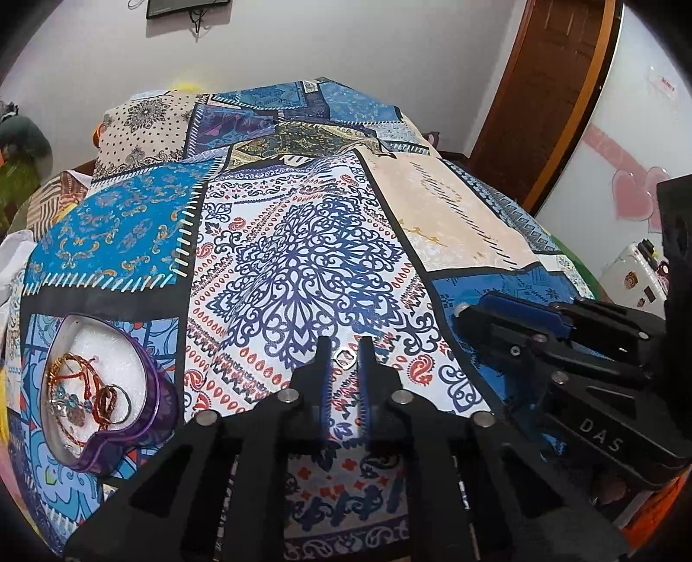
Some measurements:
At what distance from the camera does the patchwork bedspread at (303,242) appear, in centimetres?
16.2 centimetres
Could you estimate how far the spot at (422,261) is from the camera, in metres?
0.169 metres
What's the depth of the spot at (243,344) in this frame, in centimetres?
11.6 centimetres
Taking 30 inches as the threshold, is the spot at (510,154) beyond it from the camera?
yes
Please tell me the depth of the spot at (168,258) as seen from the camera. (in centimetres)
18.1 centimetres
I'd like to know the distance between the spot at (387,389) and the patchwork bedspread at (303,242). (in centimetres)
10.5 centimetres
